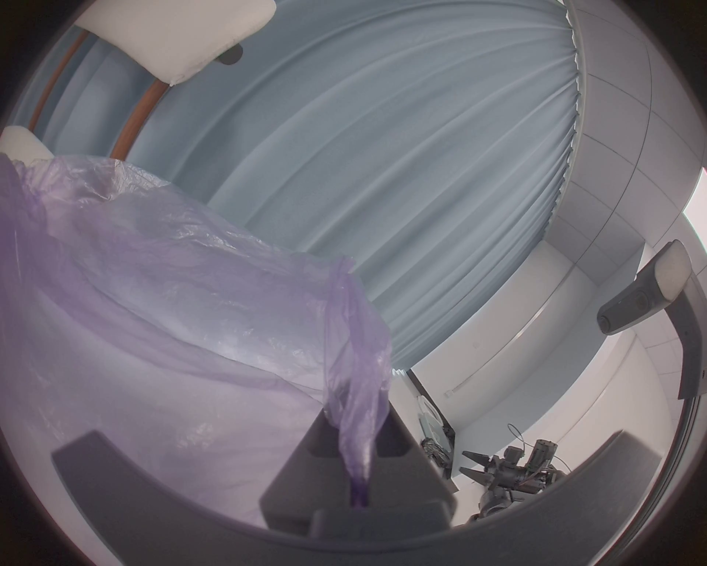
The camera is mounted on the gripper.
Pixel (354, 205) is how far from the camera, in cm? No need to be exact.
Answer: 41
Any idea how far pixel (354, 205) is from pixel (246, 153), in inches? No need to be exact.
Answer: 10
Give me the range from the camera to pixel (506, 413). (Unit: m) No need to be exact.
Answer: 1.34
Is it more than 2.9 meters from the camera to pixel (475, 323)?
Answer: no
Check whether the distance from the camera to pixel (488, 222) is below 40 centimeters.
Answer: no
